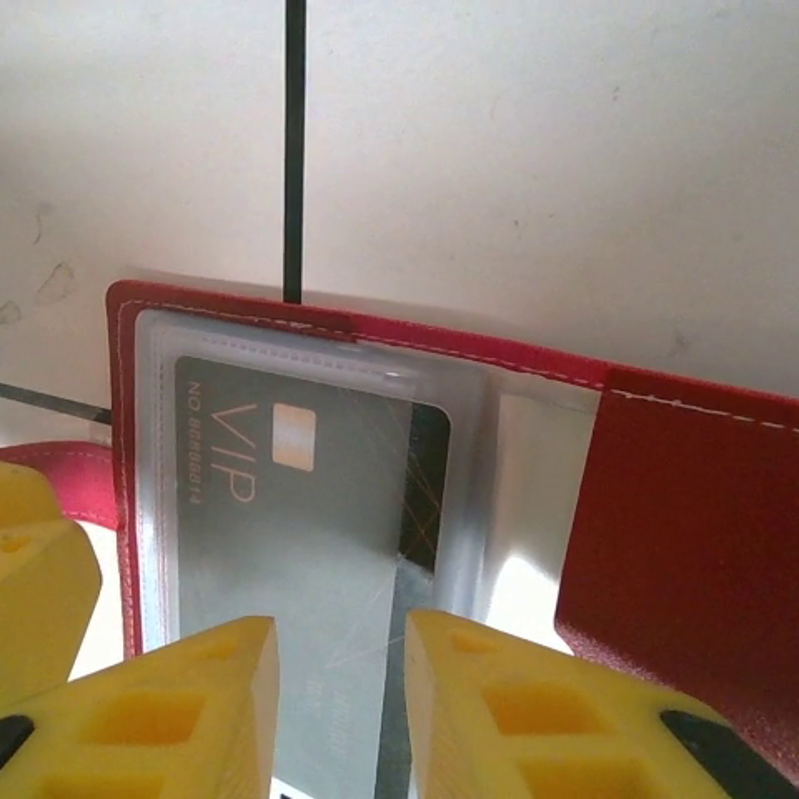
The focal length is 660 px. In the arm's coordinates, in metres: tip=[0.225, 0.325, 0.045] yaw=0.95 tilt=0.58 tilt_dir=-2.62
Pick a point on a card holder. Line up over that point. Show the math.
Card holder: at (676, 490)
Where the gripper would land: (406, 581)
Gap right in the picture: about 0.039 m
Gap up in the picture: about 0.023 m
Picture right, in the arm's axes = (cos(yaw), sin(yaw)) = (cos(0.95), sin(0.95)) = (0.582, 0.813)
Picture up, in the arm's axes = (-sin(yaw), cos(yaw)) = (-0.813, 0.582)
Move = gap right * picture right + gap up * picture up = 0.039 * (0.582, 0.813) + 0.023 * (-0.813, 0.582) = (0.004, 0.045) m
Goal = tip + move = (0.225, 0.325) + (0.004, 0.045) = (0.229, 0.370) m
Length of the move = sqrt(0.004^2 + 0.045^2) = 0.045 m
Lined up already (within 0.02 m)? 0.045 >= 0.02, so no
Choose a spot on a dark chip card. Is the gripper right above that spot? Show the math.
Dark chip card: at (313, 481)
Where the gripper would land: (406, 581)
Gap right in the picture: about -0.017 m
Gap up in the picture: about 0.016 m
Picture right, in the arm's axes = (cos(yaw), sin(yaw)) = (cos(0.95), sin(0.95)) = (0.582, 0.813)
Picture up, in the arm's axes = (-sin(yaw), cos(yaw)) = (-0.813, 0.582)
Move = gap right * picture right + gap up * picture up = -0.017 * (0.582, 0.813) + 0.016 * (-0.813, 0.582) = (-0.023, -0.005) m
Goal = tip + move = (0.225, 0.325) + (-0.023, -0.005) = (0.202, 0.320) m
Length of the move = sqrt((-0.023)^2 + (-0.005)^2) = 0.024 m
Lined up (within 0.02 m)? 0.024 >= 0.02, so no
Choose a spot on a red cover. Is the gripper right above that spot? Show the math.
Red cover: at (713, 553)
Where the gripper would land: (406, 581)
Gap right in the picture: about 0.044 m
Gap up in the picture: about 0.014 m
Picture right, in the arm's axes = (cos(yaw), sin(yaw)) = (cos(0.95), sin(0.95)) = (0.582, 0.813)
Picture up, in the arm's axes = (-sin(yaw), cos(yaw)) = (-0.813, 0.582)
Move = gap right * picture right + gap up * picture up = 0.044 * (0.582, 0.813) + 0.014 * (-0.813, 0.582) = (0.014, 0.044) m
Goal = tip + move = (0.225, 0.325) + (0.014, 0.044) = (0.239, 0.369) m
Length of the move = sqrt(0.014^2 + 0.044^2) = 0.046 m
Lined up (within 0.02 m)? 0.046 >= 0.02, so no
